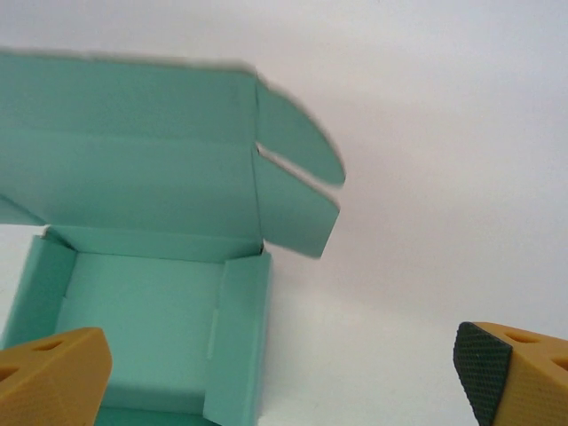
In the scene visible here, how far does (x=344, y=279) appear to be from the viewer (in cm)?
25.0

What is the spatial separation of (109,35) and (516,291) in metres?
0.40

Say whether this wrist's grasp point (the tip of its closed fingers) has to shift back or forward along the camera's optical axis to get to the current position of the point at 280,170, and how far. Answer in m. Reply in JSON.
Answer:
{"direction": "forward", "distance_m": 0.034}

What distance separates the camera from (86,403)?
84mm

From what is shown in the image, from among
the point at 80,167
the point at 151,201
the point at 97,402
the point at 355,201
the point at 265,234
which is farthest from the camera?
the point at 355,201

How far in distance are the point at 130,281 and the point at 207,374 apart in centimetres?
8.3

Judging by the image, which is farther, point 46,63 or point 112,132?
point 112,132

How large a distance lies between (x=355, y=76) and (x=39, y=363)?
303 millimetres

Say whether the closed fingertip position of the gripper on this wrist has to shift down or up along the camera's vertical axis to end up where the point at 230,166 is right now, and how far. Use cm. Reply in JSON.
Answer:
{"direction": "up", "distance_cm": 5.3}

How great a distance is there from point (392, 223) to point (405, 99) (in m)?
0.12

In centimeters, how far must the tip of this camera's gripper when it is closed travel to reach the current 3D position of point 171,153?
7.9

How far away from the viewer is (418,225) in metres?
0.27

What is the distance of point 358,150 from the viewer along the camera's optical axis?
28.4 cm

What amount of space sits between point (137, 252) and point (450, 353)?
0.23 m

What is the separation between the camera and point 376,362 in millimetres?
232

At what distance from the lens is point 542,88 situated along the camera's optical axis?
312mm

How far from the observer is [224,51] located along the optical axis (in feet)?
1.02

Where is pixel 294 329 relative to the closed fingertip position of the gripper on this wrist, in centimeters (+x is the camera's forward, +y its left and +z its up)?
(14.3, -0.5, -4.4)

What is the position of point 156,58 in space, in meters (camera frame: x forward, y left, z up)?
(0.306, 0.115, 0.138)

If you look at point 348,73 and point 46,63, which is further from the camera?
point 348,73

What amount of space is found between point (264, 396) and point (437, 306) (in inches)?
5.32

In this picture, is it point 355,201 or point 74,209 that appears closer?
point 74,209

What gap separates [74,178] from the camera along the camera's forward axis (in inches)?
5.87

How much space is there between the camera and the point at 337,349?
0.768 feet

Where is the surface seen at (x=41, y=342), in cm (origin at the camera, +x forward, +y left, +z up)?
(8.3, 5.9, -3.1)

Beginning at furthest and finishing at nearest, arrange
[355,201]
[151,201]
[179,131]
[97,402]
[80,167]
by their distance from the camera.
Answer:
[355,201] → [151,201] → [80,167] → [179,131] → [97,402]

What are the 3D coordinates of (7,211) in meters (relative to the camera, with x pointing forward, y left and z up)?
(0.187, 0.152, 0.001)
